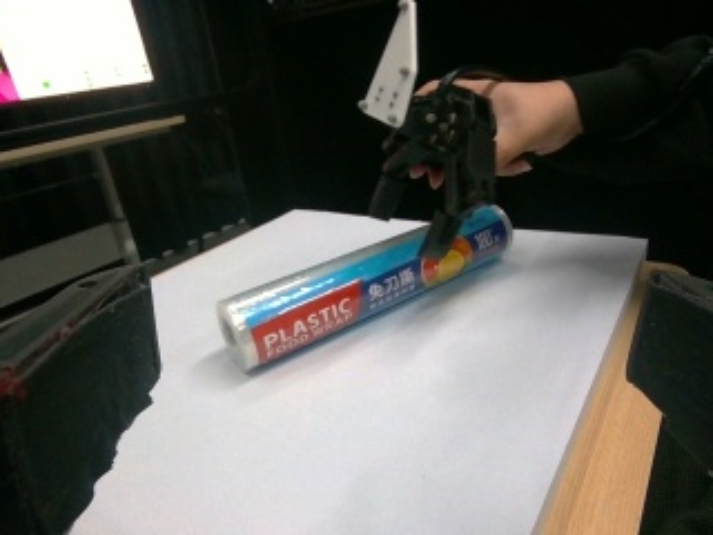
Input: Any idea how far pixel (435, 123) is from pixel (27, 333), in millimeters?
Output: It comes to 339mm.
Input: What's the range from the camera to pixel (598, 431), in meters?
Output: About 0.275m.
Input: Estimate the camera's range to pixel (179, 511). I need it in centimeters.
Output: Somewhere near 25.6cm.
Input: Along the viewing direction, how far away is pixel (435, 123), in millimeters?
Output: Around 365mm.
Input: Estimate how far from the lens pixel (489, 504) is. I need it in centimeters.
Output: The camera is 23.6cm from pixel (489, 504).
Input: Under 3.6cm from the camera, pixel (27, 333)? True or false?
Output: false
